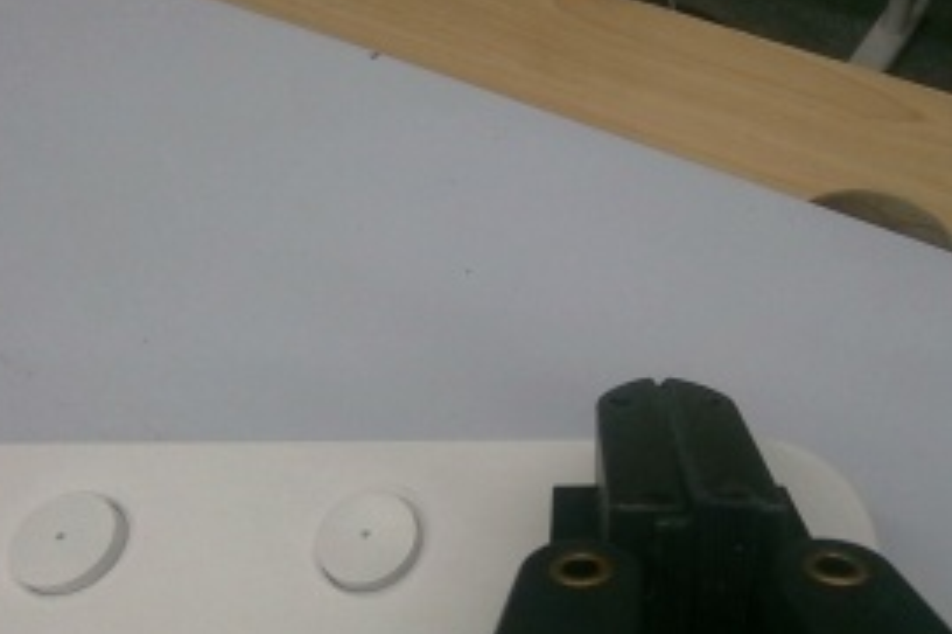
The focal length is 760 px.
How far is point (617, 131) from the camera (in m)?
0.240
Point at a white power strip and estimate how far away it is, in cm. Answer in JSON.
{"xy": [96, 593], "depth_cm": 10.3}
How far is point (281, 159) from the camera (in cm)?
20.2
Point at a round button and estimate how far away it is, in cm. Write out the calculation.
Position in the image: (68, 541)
Edges: (12, 544), (124, 544)
Size in the image = 124 - 12 = 112 px
True size: about 1.5 cm
Distance = focal length * true size / size in the image = 760 * 1.5 / 112 = 10.2 cm
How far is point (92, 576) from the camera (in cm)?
10.4
